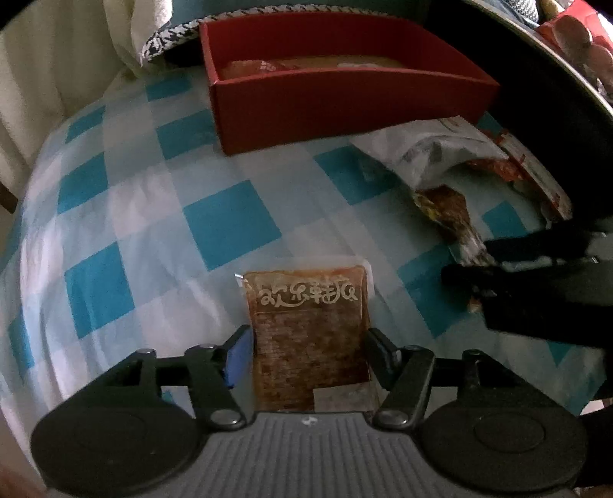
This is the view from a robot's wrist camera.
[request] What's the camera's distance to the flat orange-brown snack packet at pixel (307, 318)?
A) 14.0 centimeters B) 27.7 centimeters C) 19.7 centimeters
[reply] A) 14.0 centimeters
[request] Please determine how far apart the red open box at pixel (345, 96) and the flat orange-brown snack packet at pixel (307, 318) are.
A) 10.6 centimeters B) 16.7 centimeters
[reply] B) 16.7 centimeters
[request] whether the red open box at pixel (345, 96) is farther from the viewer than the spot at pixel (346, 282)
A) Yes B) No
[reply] A) Yes
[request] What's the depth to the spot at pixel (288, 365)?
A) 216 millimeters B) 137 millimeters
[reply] B) 137 millimeters
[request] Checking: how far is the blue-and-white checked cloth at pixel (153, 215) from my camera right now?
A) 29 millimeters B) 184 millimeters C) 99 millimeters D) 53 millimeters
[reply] B) 184 millimeters
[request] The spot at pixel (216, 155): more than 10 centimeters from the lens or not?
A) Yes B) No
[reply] A) Yes
